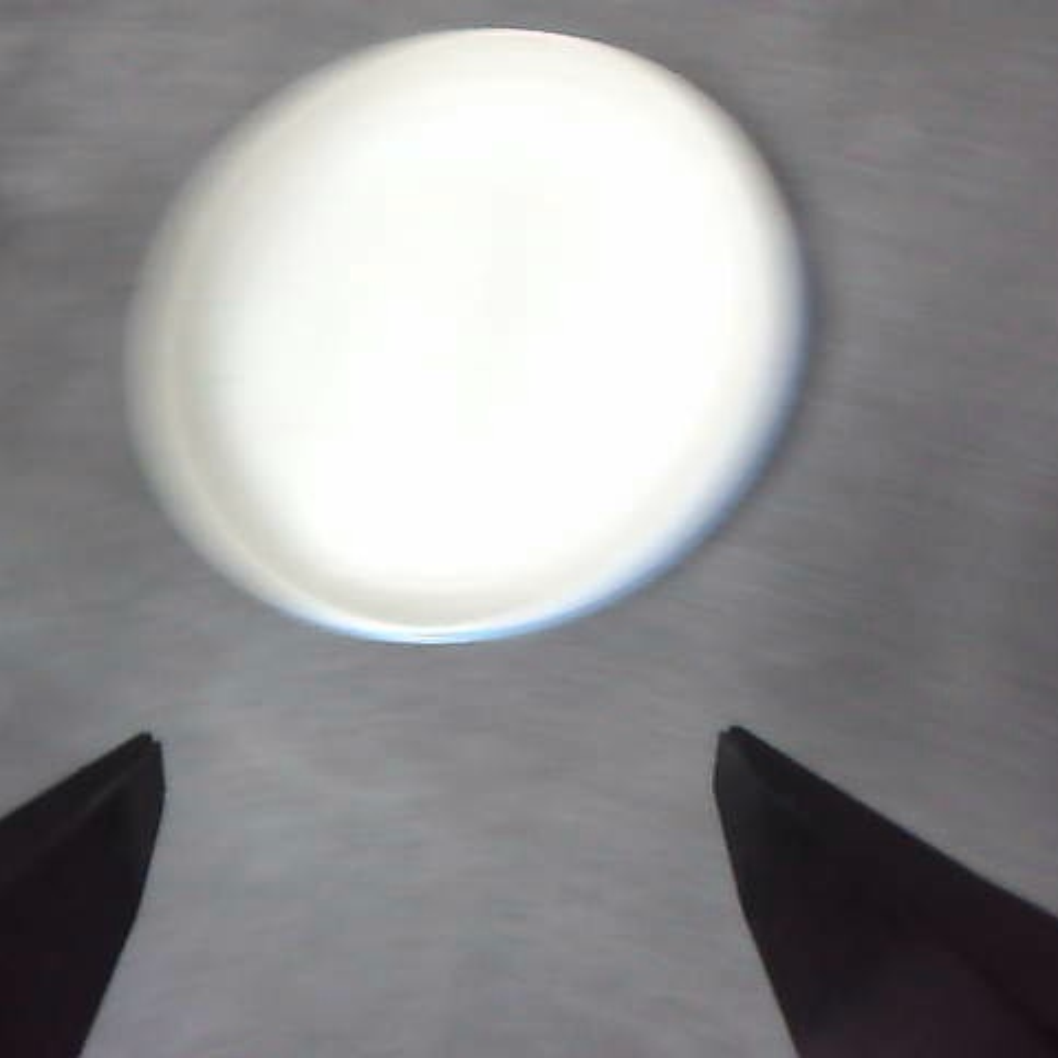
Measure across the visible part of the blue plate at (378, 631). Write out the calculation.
Physical span ≈ 24.4 cm
Edge pixels: (128, 337), (807, 337)
Span in the image = 807 − 128 = 679 px
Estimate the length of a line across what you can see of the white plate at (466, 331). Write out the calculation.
Physical span ≈ 24.4 cm
Edge pixels: (128, 336), (805, 336)
Span in the image = 805 − 128 = 677 px
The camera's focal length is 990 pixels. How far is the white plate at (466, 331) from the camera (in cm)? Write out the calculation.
Depth = focal length × physical span / span in the image = 990 × 24.4 / 677 = 35.7 cm
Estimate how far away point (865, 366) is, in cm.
31.0
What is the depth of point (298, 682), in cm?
33.1
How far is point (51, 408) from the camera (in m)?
0.383
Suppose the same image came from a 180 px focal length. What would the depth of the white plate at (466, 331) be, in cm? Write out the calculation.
Depth = focal length × physical span / span in the image = 180 × 24.4 / 677 = 6.5 cm
